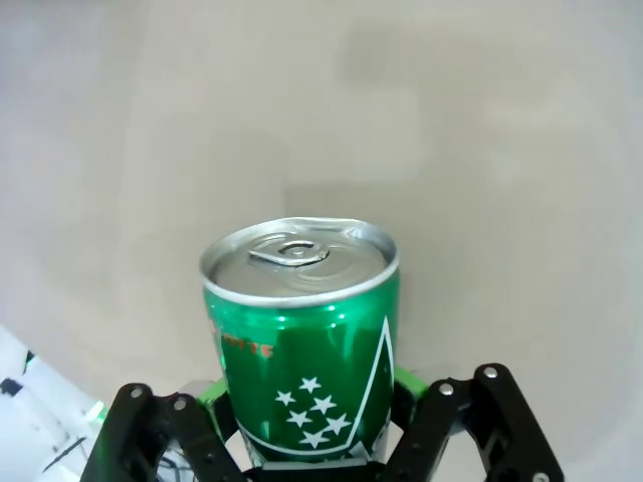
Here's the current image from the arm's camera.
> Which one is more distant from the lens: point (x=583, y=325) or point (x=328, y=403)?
point (x=583, y=325)
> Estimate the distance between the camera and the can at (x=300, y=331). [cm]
7.9 centimetres
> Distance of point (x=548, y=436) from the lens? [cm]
16.9 centimetres
